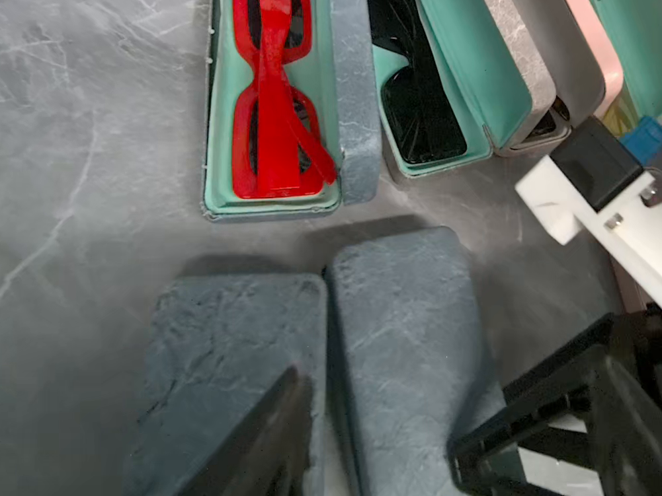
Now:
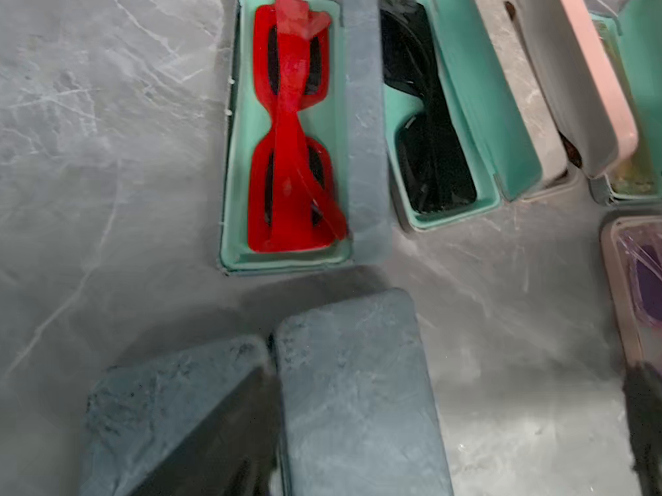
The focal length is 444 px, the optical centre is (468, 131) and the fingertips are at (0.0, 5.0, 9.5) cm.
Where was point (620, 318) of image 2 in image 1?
[616, 266]
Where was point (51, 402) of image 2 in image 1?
[22, 351]
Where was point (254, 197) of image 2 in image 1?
[239, 144]
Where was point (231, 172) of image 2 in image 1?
[214, 120]
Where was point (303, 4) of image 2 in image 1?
out of view
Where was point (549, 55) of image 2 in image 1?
[532, 12]
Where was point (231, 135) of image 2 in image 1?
[212, 83]
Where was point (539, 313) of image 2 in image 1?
[534, 261]
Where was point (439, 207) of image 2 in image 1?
[429, 155]
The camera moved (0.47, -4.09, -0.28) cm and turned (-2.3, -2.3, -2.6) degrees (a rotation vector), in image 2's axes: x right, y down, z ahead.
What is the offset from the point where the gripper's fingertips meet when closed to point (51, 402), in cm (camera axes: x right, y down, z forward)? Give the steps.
Match in image 1: (22, 351)
Lens distortion: small
Corrected for the turn = (22, 351) rotated by (2.3, 2.3, 2.6) degrees = (55, 303)
Disparity in y = 303 - 402 = -99 px
Pixels from centre = 303 - 131 = 172 px
Depth = (focal length · move down - pixels from centre · move ahead) / disparity = (444 · (-4.09) - 172 · (-0.28)) / (-99) = (-1815.96 - (-48.16)) / (-99) = -1767.8 / (-99) = 17.9 cm
Right of the camera ≈ -16.9 cm
Down from the camera ≈ 10.3 cm
Offset = (right, down, depth) - fingertips = (-16.9, 10.3, 17.9) - (0.0, 5.0, 9.5) = (-16.9, 5.3, 8.4) cm
Would closing now pinch that exact spot? no
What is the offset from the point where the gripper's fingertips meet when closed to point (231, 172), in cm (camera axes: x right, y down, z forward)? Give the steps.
Match in image 1: (214, 120)
Lens distortion: small
Corrected for the turn = (214, 120) rotated by (2.3, 2.3, 2.6) degrees = (238, 92)
Disparity in y = 92 - 172 = -80 px
Pixels from centre = 92 - 131 = -39 px
Depth = (focal length · move down - pixels from centre · move ahead) / disparity = (444 · (-4.09) - (-39) · (-0.28)) / (-80) = (-1815.96 - 10.92) / (-80) = -1826.88 / (-80) = 22.8 cm
Right of the camera = (x - centre x) · depth / focal length = (231 - 468) · 22.8 / 444 = -12.2 cm
Down from the camera = (y - centre y) · depth / focal length = (172 - 131) · 22.8 / 444 = 2.1 cm
Offset = (right, down, depth) - fingertips = (-12.2, 2.1, 22.8) - (0.0, 5.0, 9.5) = (-12.2, -2.9, 13.3) cm
Would closing now pinch that exact spot? no
